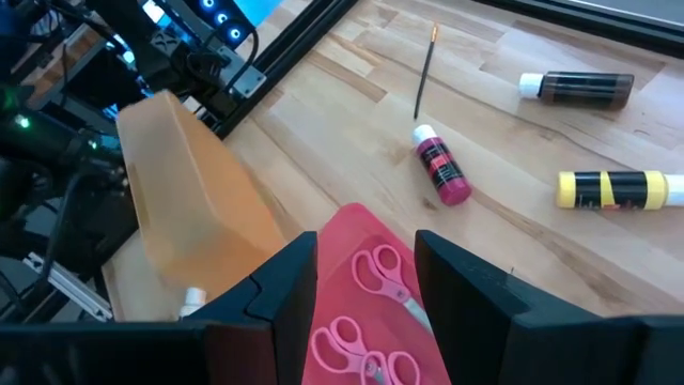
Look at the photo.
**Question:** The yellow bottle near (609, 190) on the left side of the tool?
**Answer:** no

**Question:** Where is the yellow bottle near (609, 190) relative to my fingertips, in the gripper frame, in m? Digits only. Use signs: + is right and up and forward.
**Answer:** 0.22, -0.05, 0.18

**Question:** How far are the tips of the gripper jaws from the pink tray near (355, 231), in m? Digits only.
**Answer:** 0.29

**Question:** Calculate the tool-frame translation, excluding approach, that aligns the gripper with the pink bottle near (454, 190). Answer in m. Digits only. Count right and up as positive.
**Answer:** 0.11, -0.07

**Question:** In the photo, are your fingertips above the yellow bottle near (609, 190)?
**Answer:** no

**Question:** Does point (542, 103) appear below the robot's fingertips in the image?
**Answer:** no

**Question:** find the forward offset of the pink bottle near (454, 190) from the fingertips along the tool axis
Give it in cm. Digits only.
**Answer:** 24

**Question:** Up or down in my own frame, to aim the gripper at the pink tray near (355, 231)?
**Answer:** down

